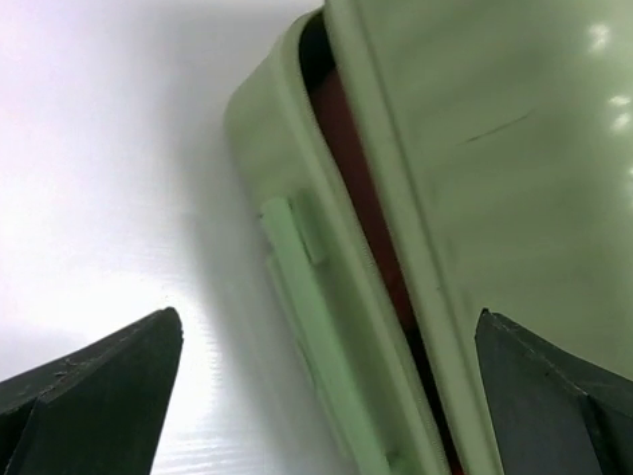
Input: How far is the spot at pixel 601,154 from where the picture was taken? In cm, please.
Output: 21.1 cm
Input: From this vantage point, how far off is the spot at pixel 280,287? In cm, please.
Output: 36.2 cm
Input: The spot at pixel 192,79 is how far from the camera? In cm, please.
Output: 38.9 cm
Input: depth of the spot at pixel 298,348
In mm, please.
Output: 376 mm
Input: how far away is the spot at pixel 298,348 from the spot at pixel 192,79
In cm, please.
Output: 20.8 cm
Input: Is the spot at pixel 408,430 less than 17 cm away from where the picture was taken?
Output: no
